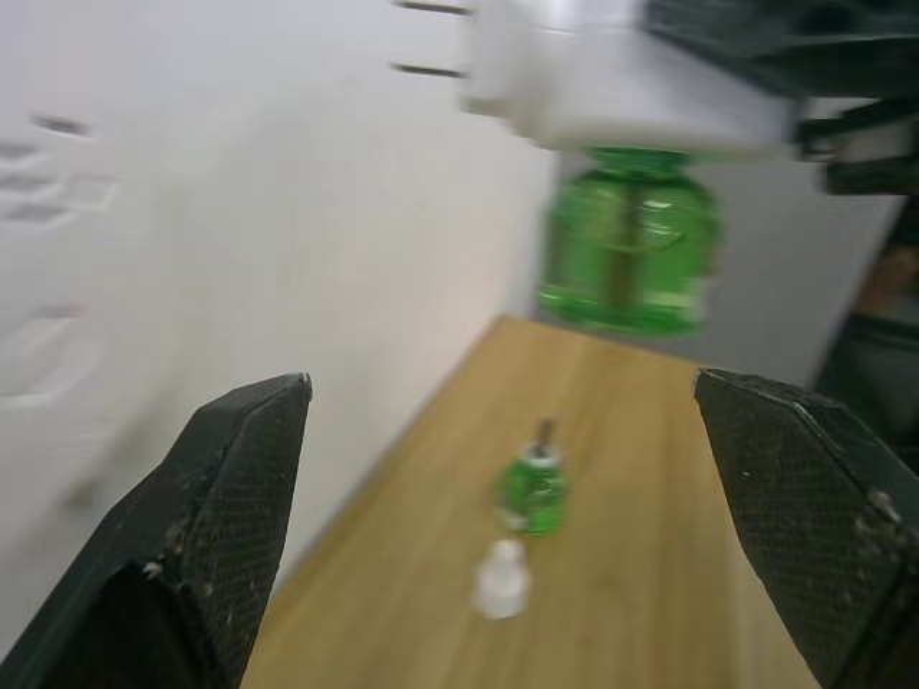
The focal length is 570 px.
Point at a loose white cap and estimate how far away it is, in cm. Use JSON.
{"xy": [501, 582], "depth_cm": 29.5}
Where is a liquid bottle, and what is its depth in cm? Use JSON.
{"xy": [532, 487], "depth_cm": 33.5}
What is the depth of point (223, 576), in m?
0.065
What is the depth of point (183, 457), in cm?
6.9
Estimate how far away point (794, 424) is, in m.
0.073
